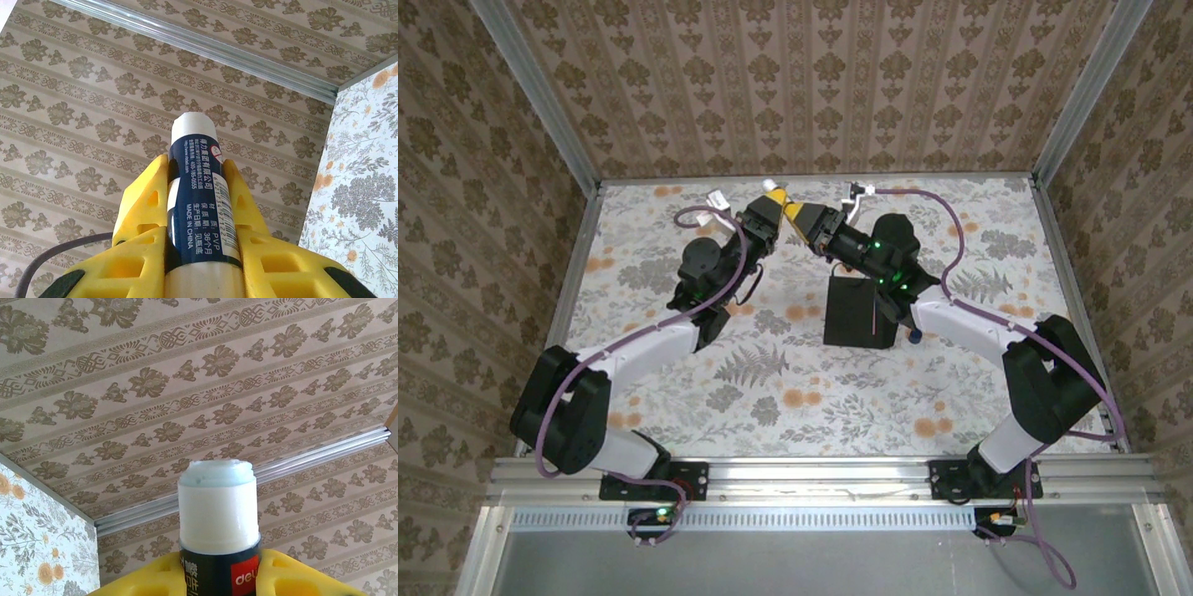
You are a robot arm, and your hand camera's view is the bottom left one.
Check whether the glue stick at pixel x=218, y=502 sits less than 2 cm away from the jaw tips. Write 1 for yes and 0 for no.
0
